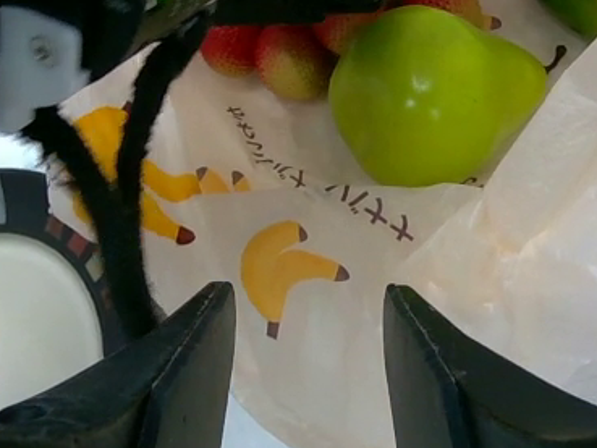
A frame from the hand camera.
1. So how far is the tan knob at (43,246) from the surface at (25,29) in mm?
not in this picture
2. How far does the surface at (164,193) lie from the point of view of this shot in mm?
315
3. Any yellow-green pear in view? Write 1 for yes and 0 for no.
1
4. does the surface at (537,18) exceed 600 mm in distance from the camera
Write 1 for yes and 0 for no.
0
